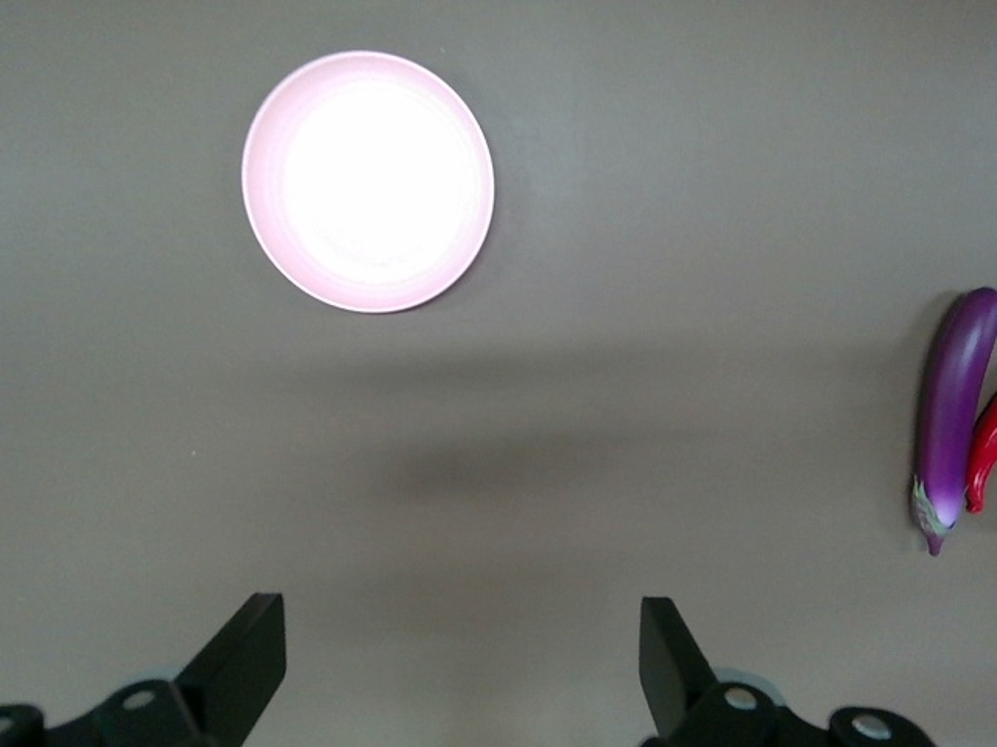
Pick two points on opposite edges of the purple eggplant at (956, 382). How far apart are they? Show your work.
Actual size: about 22.9 cm
Edges: (926, 537), (974, 290)
Size in the image = sqrt((974 - 926)^2 + (537 - 290)^2) = 252 px
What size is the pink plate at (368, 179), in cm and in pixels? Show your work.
Actual size: about 19.9 cm
Edges: (368, 52), (368, 312)
Size in the image = 312 - 52 = 260 px
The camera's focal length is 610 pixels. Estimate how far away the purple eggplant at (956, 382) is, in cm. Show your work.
Distance from the camera = focal length * actual size / size in the image = 610 * 22.9 / 252 = 55.4 cm
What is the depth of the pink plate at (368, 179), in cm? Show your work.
Distance from the camera = focal length * actual size / size in the image = 610 * 19.9 / 260 = 46.7 cm
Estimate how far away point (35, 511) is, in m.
0.548
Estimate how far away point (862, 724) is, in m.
0.095
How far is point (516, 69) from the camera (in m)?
0.478
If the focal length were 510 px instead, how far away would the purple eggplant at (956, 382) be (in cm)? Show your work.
Distance from the camera = focal length * actual size / size in the image = 510 * 22.9 / 252 = 46.3 cm
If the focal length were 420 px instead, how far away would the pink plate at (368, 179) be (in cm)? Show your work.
Distance from the camera = focal length * actual size / size in the image = 420 * 19.9 / 260 = 32.1 cm
